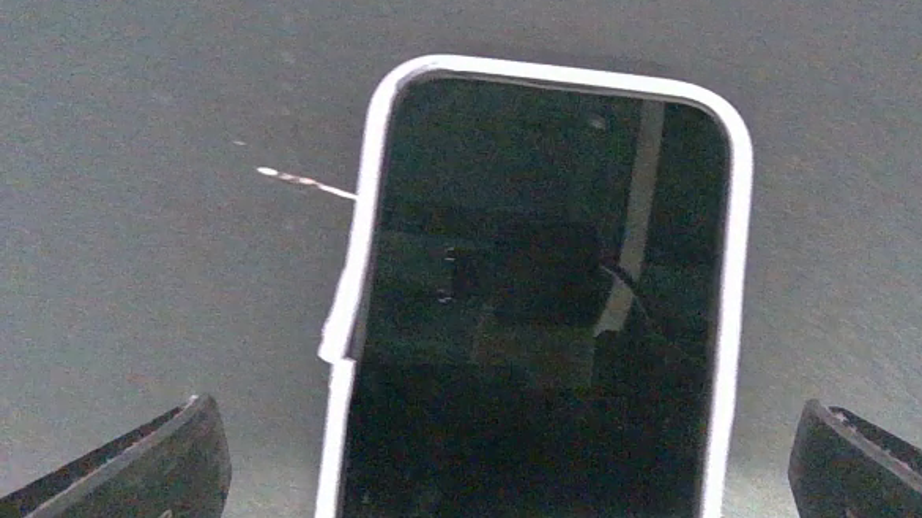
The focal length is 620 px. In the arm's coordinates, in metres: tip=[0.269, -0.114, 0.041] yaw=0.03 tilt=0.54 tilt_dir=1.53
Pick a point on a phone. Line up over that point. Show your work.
Phone: pixel (530, 339)
Spot straight below the gripper: (505, 406)
Offset right in the picture ≈ 0.004 m
Offset up in the picture ≈ 0.013 m
Picture right, in the arm's axes = (cos(yaw), sin(yaw)) = (cos(0.03), sin(0.03)) = (1.000, 0.030)
Picture up, in the arm's axes = (-sin(yaw), cos(yaw)) = (-0.030, 1.000)
Move = offset right · picture right + offset up · picture up = 0.004 · (1.000, 0.030) + 0.013 · (-0.030, 1.000) = (0.004, 0.013) m
Goal = tip + move = (0.269, -0.114) + (0.004, 0.013) = (0.273, -0.101) m
Length of the move = √(0.004² + 0.013²) = 0.014 m
Lined up before moving (within 0.02 m)? 0.014 < 0.02, so yes
